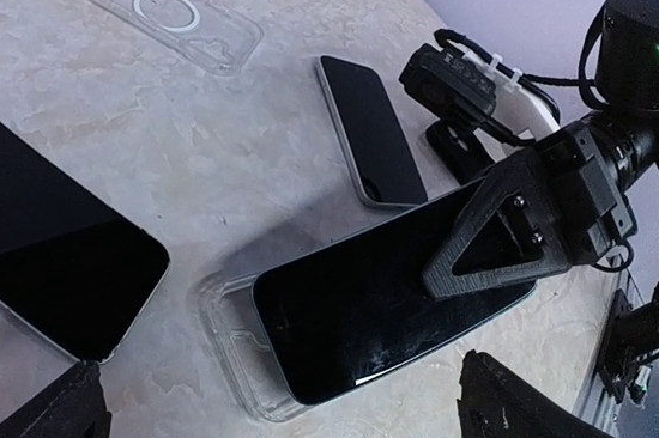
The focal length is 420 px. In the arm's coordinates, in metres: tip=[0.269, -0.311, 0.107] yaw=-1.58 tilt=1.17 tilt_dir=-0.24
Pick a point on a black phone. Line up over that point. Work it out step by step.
Black phone: pixel (345, 312)
Where the gripper would land: (175, 413)
Offset right in the image ≈ 0.065 m
Offset up in the image ≈ 0.046 m
Image right, in the arm's axes = (cos(yaw), sin(yaw)) = (cos(-1.58), sin(-1.58)) = (-0.009, -1.000)
Image up, in the arm's axes = (-sin(yaw), cos(yaw)) = (1.000, -0.009)
Move = offset right × image right + offset up × image up = 0.065 × (-0.009, -1.000) + 0.046 × (1.000, -0.009) = (0.045, -0.065) m
Target = tip + move = (0.269, -0.311) + (0.045, -0.065) = (0.314, -0.376) m
Distance to move = √(0.045² + (-0.065)²) = 0.079 m
Lined up before the move (within 0.02 m)? 0.079 ≥ 0.02, so no
